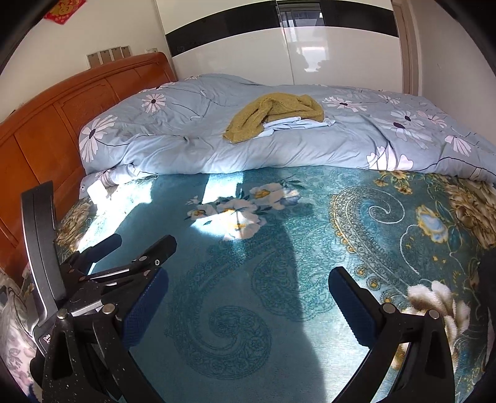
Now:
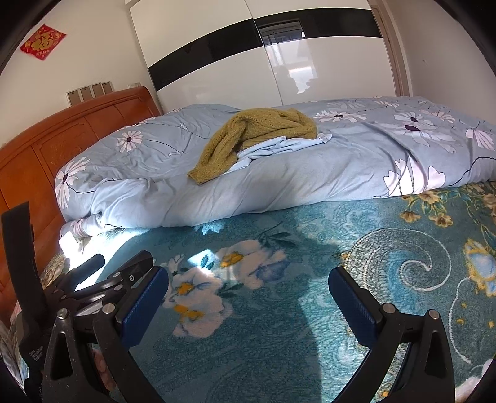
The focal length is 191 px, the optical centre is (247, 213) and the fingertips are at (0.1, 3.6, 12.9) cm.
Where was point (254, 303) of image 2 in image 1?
[279, 217]
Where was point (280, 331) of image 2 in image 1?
[297, 232]
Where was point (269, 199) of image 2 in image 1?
[287, 159]
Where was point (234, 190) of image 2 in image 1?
[263, 151]
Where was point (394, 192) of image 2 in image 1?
[373, 167]
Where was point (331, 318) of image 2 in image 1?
[326, 227]
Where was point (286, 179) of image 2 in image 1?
[300, 148]
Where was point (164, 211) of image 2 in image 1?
[205, 161]
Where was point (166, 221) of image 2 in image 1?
[206, 169]
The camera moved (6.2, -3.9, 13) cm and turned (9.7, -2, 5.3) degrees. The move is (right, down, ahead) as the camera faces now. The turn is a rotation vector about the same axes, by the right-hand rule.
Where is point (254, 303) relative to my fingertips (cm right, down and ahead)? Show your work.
Same point in image 1: (279, 217)
Lens distortion: too large to triangulate
Estimated depth ≈ 18.3 cm
Right of the camera ≈ 0.7 cm
Down from the camera ≈ 9.3 cm
From the fingertips = (right, down, depth) - fingertips = (0.7, 9.3, 18.3) - (0.1, 3.6, 12.9) = (0.6, 5.7, 5.4) cm
If I closed now, would that point be between the fingertips? no
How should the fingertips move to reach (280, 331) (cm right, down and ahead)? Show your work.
Same point in image 1: (297, 232)
Lens distortion: too large to triangulate
Estimated depth ≈ 14.8 cm
Right of the camera ≈ 3.0 cm
Down from the camera ≈ 10.7 cm
From the fingertips = (right, down, depth) - fingertips = (3.0, 10.7, 14.8) - (0.1, 3.6, 12.9) = (2.9, 7.1, 1.9) cm
If I closed now, would that point be between the fingertips? no
